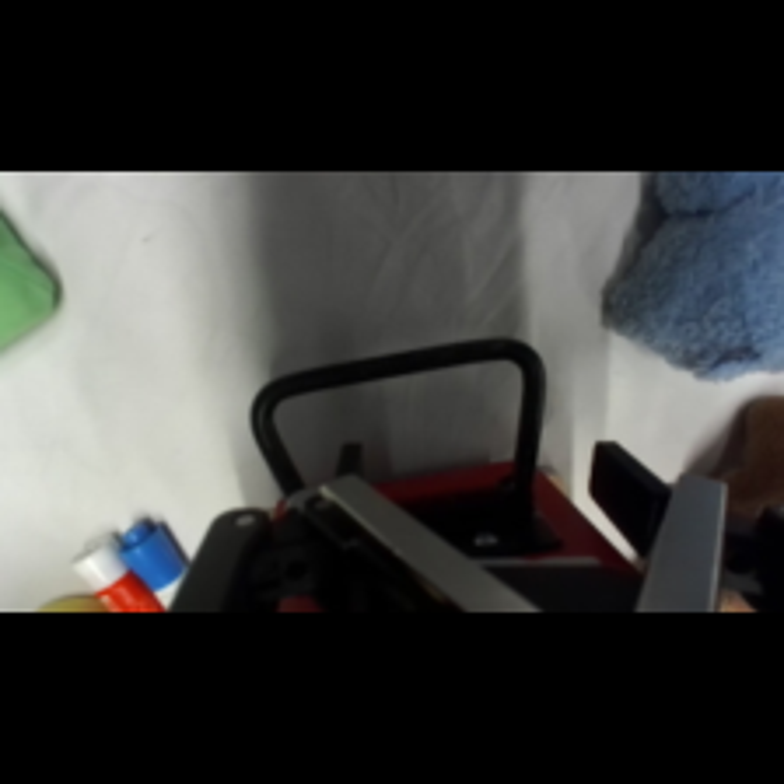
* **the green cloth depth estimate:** 155 mm
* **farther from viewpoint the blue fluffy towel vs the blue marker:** the blue marker
